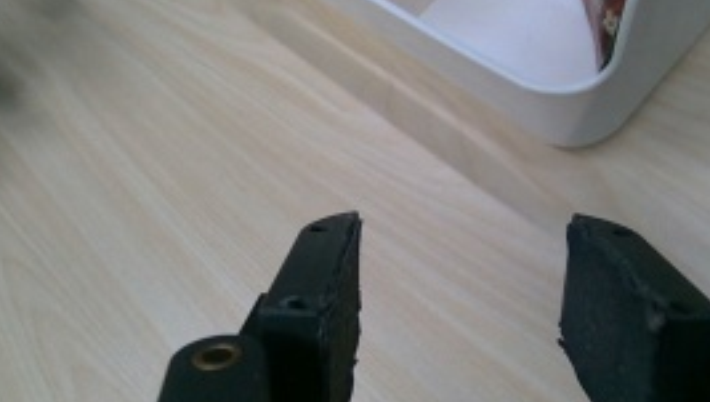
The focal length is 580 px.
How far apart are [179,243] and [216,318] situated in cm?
4.3

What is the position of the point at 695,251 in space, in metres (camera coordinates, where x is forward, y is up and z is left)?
(0.180, -0.017, -0.112)

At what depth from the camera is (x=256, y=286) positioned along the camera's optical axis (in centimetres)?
23.9

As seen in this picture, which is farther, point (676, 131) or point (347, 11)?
point (347, 11)

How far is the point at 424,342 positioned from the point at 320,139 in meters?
0.103

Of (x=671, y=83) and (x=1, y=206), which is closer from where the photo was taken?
(x=671, y=83)

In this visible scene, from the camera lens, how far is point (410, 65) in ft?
0.838

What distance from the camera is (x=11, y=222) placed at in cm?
31.3

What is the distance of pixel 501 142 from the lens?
223 millimetres

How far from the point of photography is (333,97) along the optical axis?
265 millimetres

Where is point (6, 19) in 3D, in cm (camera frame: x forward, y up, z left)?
(40.0, 11.8, 22.6)

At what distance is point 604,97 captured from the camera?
170 mm

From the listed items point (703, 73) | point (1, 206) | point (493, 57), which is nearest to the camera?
point (703, 73)

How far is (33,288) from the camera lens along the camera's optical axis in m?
0.287

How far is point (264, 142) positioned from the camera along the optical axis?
10.61 inches

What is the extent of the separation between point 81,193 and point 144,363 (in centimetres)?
10.4

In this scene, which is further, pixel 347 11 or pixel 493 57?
pixel 347 11

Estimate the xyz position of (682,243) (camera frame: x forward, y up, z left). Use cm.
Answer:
(18.2, -1.4, -10.9)

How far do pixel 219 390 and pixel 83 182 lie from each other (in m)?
0.272

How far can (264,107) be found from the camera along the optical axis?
27.9cm

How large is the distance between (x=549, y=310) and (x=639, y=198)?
51mm

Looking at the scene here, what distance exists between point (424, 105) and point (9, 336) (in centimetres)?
21.8

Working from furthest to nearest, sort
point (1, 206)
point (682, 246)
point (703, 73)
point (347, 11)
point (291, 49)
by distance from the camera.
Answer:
point (1, 206)
point (291, 49)
point (347, 11)
point (703, 73)
point (682, 246)
